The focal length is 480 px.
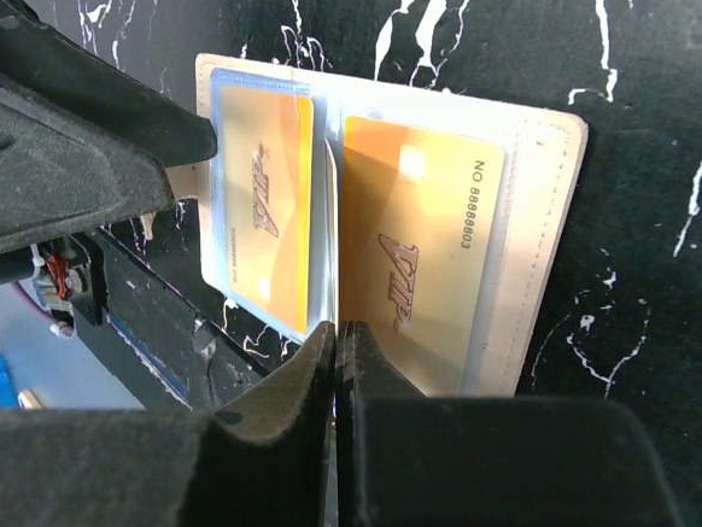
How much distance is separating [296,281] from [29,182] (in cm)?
9.4

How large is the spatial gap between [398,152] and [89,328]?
1.130 feet

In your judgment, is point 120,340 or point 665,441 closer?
point 665,441

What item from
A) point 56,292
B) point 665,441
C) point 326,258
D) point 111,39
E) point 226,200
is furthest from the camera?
point 56,292

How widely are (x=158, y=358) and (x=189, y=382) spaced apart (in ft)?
0.131

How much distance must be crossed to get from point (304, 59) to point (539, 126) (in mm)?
86

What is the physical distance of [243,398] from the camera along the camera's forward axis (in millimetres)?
84

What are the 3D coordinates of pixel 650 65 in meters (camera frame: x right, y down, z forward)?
(0.065, -0.043, 0.101)

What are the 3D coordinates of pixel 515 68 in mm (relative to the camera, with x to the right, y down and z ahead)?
(42, -49, 120)

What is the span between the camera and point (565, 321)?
5.04 inches

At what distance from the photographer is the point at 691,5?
3.71 inches

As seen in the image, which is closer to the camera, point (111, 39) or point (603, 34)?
point (603, 34)

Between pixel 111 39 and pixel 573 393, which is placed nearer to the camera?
pixel 573 393

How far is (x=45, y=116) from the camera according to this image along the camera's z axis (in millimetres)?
109

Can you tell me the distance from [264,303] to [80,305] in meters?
0.246

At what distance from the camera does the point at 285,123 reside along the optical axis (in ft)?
0.558

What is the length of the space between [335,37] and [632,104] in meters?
0.091

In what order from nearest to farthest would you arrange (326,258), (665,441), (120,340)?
(665,441) → (326,258) → (120,340)

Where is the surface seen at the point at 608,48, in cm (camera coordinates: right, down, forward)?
(5.8, -4.8, 10.5)

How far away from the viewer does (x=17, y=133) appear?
10.9 centimetres

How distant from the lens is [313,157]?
165 mm

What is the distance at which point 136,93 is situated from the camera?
182 millimetres

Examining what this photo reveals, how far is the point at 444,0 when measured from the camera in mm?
127
